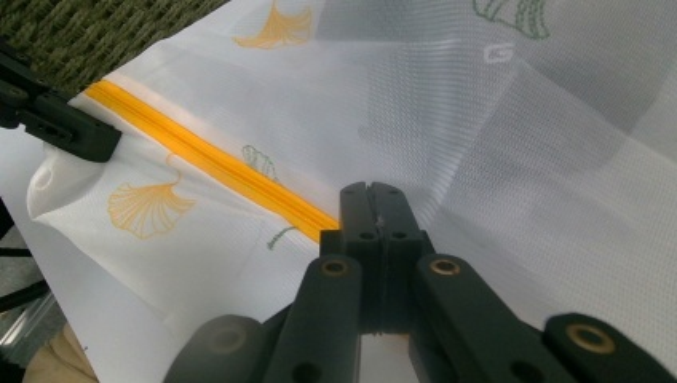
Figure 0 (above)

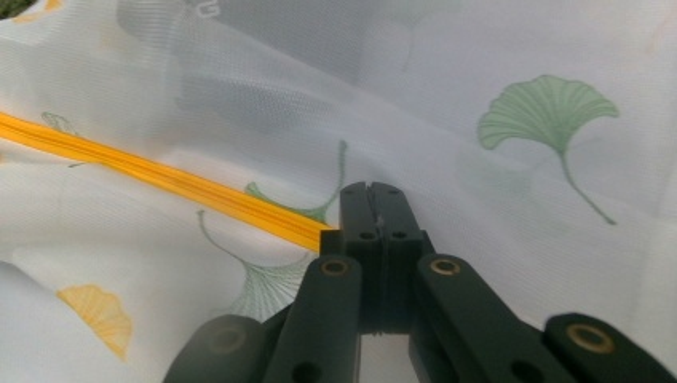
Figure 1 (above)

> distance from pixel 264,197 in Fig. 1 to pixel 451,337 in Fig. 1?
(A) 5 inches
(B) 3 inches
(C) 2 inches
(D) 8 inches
A
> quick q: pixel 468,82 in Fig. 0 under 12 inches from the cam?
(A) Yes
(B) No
A
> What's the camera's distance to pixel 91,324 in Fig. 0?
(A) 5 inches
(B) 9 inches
B
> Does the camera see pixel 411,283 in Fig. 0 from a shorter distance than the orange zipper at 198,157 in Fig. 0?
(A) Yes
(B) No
A
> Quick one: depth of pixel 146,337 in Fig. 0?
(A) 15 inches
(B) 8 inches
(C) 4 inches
B
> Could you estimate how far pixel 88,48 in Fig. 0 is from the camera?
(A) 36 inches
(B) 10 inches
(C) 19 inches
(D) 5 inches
B
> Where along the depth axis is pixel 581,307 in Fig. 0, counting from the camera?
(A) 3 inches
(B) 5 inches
B
